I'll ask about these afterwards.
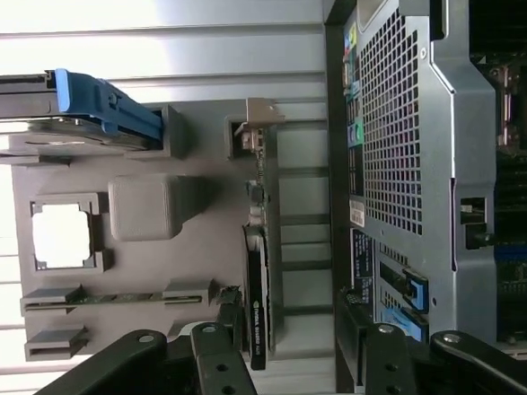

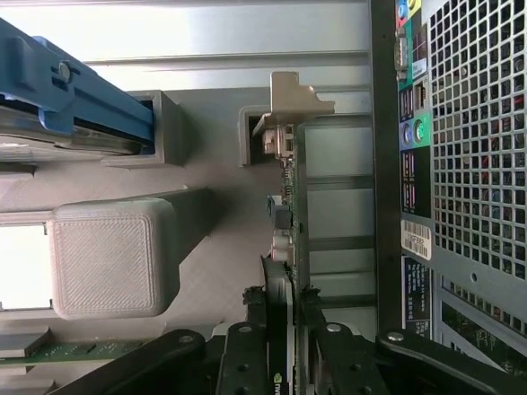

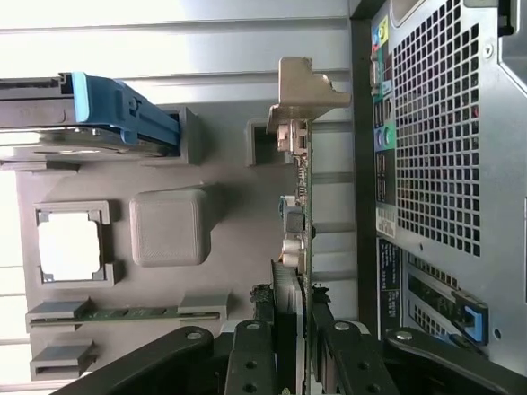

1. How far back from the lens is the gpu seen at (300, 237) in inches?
The depth is 6.2 inches.
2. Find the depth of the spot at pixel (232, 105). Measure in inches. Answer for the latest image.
It's 10.8 inches away.
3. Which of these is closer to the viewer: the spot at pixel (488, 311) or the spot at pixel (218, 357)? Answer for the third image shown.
Pretty sure it's the spot at pixel (218, 357).
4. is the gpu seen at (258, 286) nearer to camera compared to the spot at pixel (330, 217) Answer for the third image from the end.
yes
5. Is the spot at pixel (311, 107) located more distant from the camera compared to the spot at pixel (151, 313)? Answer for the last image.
no
